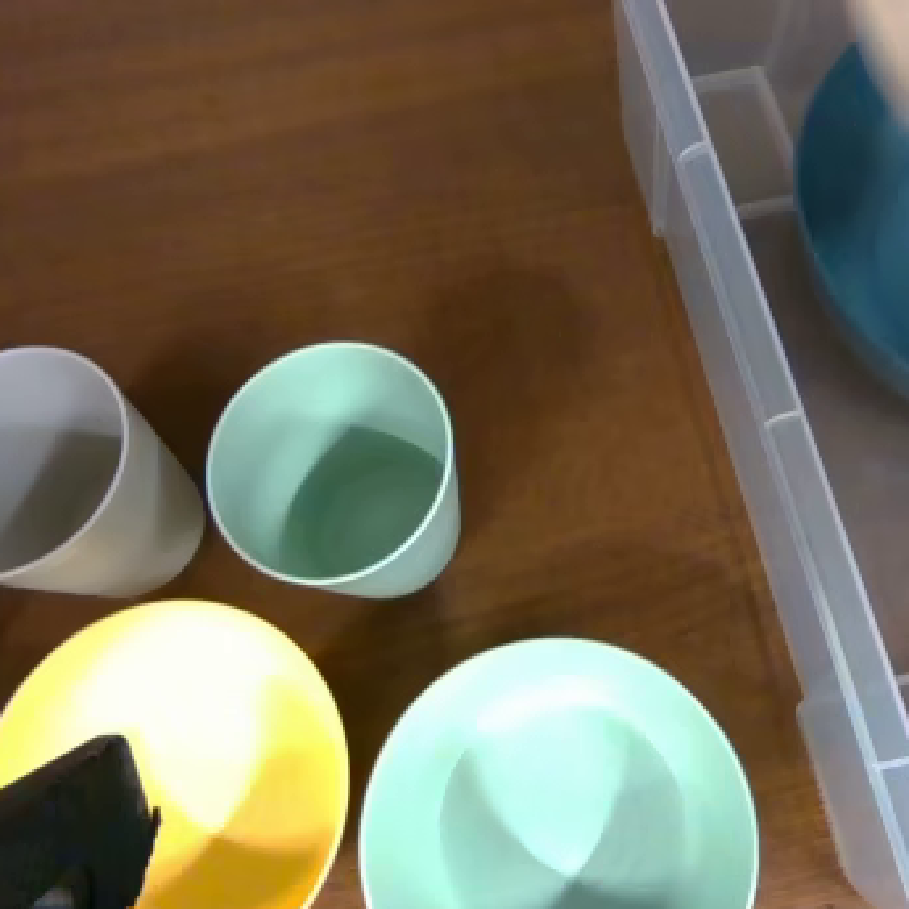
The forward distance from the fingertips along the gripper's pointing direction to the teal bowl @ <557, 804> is 15.0 cm.
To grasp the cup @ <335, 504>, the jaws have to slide left.
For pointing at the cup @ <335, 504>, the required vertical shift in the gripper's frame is down.
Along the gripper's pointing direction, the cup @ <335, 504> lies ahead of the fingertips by 22.9 cm.
